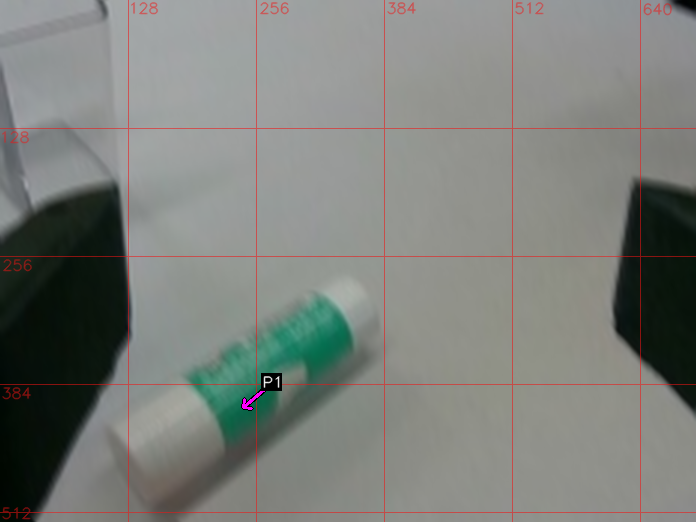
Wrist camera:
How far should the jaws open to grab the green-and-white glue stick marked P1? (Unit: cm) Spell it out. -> Three centimetres
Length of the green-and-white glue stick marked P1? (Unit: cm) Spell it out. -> Ten centimetres
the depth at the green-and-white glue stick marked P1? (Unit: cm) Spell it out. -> Twenty centimetres
